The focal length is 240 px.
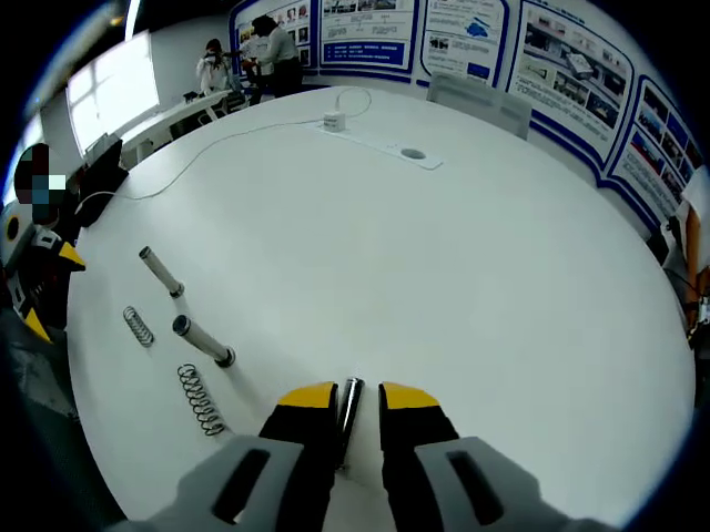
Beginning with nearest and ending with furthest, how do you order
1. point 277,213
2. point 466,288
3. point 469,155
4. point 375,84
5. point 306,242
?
1. point 466,288
2. point 306,242
3. point 277,213
4. point 469,155
5. point 375,84

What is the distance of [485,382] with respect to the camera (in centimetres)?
13.6

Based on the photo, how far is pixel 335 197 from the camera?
0.25 m

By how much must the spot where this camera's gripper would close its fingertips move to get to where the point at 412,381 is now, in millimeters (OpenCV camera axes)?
(31, 9, 14)

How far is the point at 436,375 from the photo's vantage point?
141 mm

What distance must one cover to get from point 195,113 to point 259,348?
8.494ft

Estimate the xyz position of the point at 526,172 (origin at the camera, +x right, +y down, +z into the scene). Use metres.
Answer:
(0.352, -0.214, 0.366)

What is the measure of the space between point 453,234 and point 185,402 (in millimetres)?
280

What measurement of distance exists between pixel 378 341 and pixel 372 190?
7.15 inches

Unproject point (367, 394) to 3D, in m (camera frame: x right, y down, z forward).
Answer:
(0.005, 0.075, 0.133)

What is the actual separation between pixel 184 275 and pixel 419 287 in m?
0.22

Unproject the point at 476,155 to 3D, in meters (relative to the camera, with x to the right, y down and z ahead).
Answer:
(0.227, -0.229, 0.371)

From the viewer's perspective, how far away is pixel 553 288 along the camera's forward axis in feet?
0.61

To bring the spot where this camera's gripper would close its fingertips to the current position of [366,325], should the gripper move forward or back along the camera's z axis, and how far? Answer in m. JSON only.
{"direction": "forward", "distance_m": 0.037}

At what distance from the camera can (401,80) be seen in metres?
1.60

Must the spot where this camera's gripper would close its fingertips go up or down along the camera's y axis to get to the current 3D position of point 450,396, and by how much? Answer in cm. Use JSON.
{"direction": "down", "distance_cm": 2.0}

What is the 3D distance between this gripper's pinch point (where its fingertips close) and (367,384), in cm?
1.5

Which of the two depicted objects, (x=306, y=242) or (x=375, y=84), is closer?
(x=306, y=242)

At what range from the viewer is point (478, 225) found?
237 millimetres

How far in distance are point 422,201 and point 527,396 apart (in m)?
0.23

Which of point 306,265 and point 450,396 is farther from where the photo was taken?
point 306,265

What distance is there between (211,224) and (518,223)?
375mm

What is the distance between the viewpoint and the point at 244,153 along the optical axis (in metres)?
0.34

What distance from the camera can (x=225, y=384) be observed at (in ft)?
0.42

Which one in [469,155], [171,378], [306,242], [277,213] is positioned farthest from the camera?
[469,155]

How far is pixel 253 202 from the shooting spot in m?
0.25

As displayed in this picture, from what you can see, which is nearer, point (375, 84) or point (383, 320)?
point (383, 320)
